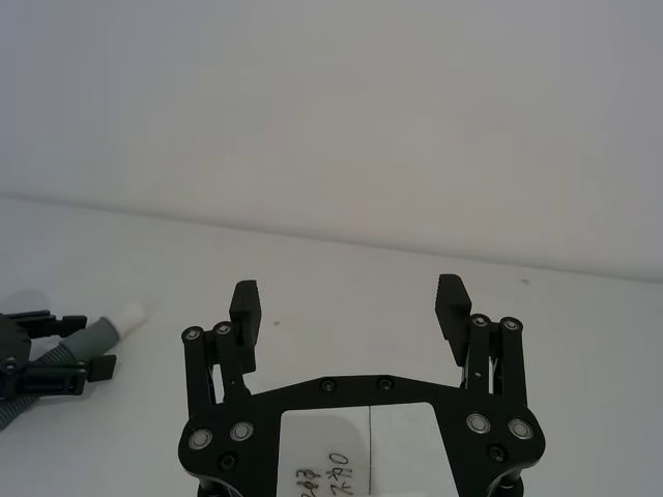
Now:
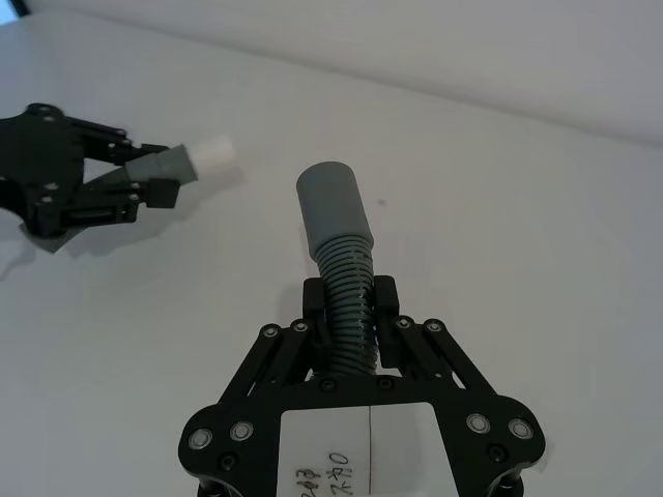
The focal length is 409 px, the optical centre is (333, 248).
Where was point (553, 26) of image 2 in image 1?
[388, 204]
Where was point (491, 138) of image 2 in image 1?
[358, 279]
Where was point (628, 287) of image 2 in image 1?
[455, 375]
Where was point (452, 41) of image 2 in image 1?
[325, 214]
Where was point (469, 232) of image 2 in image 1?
[345, 348]
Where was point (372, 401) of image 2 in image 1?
on the gripper
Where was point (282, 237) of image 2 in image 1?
hidden
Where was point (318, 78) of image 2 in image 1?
[228, 242]
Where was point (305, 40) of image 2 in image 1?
[217, 215]
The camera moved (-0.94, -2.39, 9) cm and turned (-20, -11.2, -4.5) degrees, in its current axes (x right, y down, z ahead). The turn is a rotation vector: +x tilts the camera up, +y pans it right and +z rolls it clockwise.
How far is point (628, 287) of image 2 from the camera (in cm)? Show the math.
Match in image 1: (455, 375)
Lens distortion: small
With the camera's turn undone = (455, 375) rotated by (20, 11.2, 4.5) degrees = (535, 245)
Shift in x = 535 − 628 = -93 px
Pixels from centre = 535 − 333 = 202 px
Depth = (focal length × move right − pixels from centre × move ahead) / shift = (409 × (-0.94) − 202 × 9) / (-93) = (-384.46 − 1818) / (-93) = -2202.46 / (-93) = 23.7 cm
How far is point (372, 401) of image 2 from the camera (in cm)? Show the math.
Match in image 1: it moves with the camera, so can't triangulate
Depth ≈ 11.3 cm
